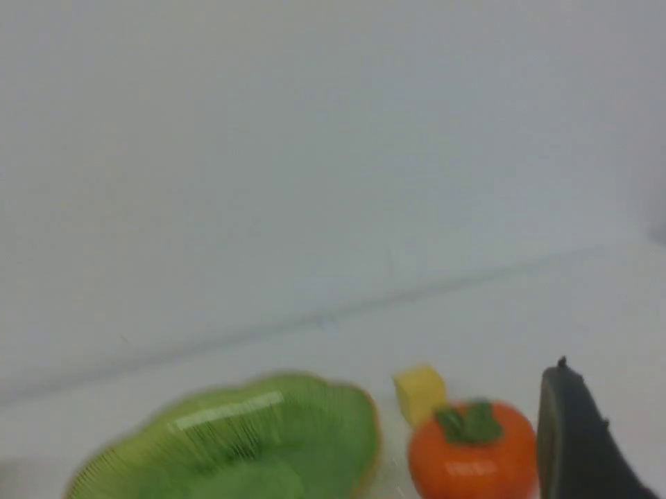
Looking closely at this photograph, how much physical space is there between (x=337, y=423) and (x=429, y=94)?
1.209 feet

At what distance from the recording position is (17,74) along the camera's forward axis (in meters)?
0.626

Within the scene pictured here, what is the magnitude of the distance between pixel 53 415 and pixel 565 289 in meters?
0.599

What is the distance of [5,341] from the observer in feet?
2.332

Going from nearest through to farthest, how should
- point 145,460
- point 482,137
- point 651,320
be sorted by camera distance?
point 145,460 < point 651,320 < point 482,137

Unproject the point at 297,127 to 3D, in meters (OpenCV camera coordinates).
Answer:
(-0.038, -0.130, 0.682)

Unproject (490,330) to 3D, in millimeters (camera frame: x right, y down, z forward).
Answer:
(175, 91, 687)

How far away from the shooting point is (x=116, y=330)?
724 millimetres

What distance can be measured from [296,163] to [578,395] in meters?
0.616

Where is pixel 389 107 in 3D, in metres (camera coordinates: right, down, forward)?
(0.062, -0.156, 0.689)

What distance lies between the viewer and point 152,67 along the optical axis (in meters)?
0.642

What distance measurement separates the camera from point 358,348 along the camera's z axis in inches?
28.09

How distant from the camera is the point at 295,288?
0.747m

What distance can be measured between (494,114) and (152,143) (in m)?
0.374

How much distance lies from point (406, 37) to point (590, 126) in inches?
9.89

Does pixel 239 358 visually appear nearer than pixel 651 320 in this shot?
No

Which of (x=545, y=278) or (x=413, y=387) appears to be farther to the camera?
(x=545, y=278)

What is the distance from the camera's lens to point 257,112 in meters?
0.670

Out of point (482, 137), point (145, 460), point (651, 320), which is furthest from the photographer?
point (482, 137)

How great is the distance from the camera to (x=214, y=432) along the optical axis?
53.2cm

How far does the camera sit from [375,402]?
0.591 meters

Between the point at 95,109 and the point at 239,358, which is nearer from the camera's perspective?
the point at 95,109

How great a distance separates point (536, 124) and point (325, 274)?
0.305 metres
